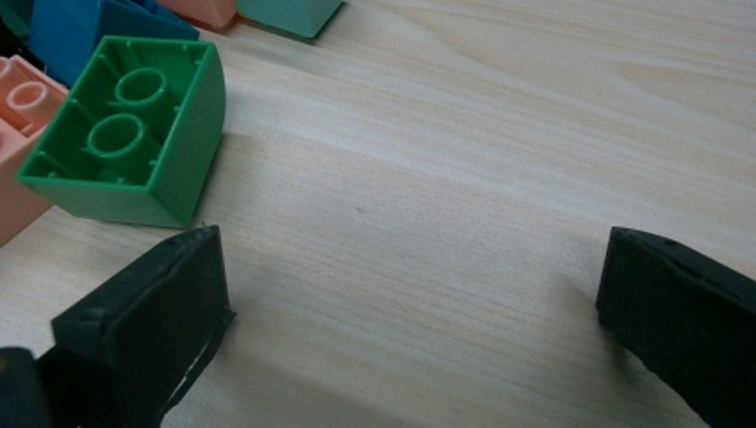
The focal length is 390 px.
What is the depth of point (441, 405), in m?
0.087
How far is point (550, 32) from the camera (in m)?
0.144
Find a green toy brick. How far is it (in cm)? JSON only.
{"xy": [118, 161], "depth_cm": 9.3}
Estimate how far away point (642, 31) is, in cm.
14.4
